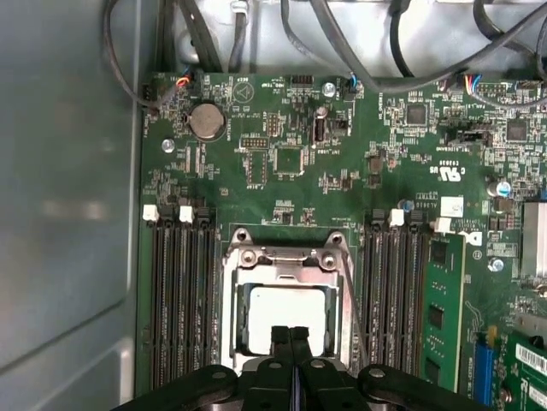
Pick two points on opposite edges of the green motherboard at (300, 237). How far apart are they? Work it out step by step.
Actual size ~ 22.5 cm
Edges: (139, 231), (521, 246)
Apparent size = sqrt((521 - 139)**2 + (246 - 231)**2) = 382 px
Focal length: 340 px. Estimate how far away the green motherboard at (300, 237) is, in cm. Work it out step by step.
Depth = focal length * actual size / apparent size = 340 * 22.5 / 382 = 20.0 cm
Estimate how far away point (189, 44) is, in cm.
21.7
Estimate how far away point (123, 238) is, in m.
0.191
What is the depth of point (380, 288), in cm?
19.6
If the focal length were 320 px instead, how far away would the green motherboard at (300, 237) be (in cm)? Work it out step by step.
Depth = focal length * actual size / apparent size = 320 * 22.5 / 382 = 18.8 cm
